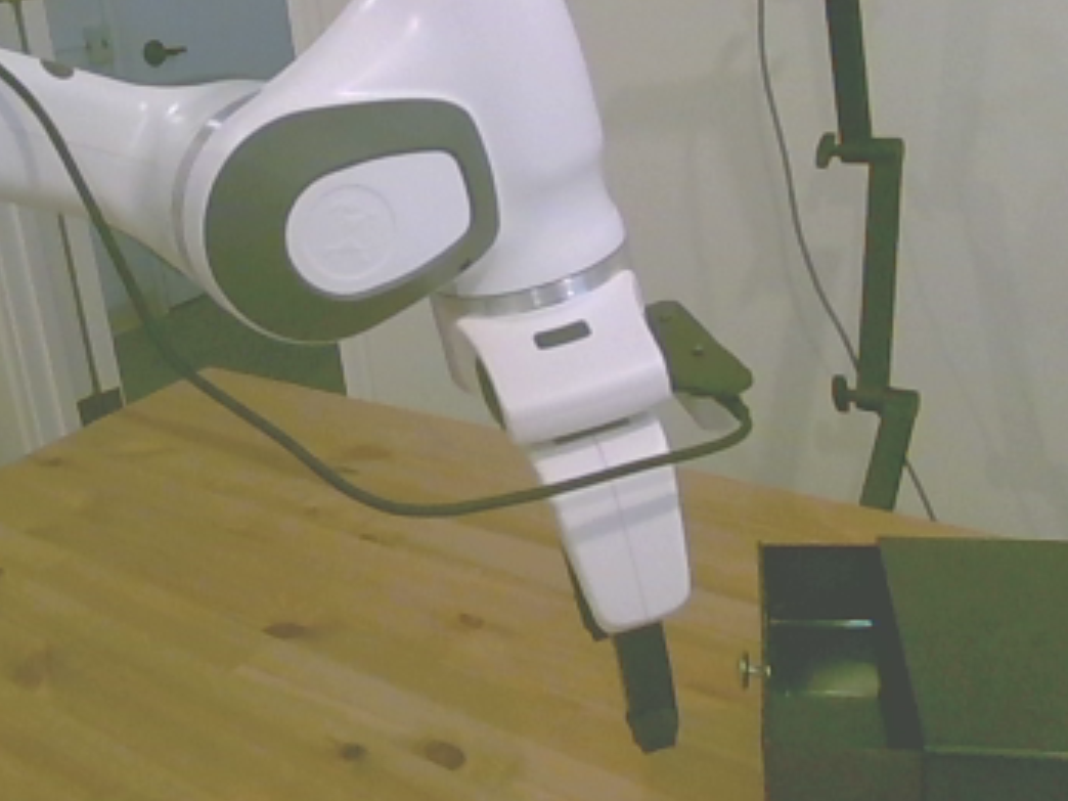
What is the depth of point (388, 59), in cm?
44.2
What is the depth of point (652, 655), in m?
0.499
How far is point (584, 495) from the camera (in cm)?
43.8
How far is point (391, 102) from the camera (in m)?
0.434
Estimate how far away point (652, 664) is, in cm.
50.1
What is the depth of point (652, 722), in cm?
51.5
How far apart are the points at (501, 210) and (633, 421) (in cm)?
9.3
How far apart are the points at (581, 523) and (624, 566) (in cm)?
2.3
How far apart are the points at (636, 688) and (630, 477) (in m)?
0.124
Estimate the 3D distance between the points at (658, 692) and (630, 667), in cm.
2.0
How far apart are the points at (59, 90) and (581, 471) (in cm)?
25.9
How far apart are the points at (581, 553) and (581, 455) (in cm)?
3.5
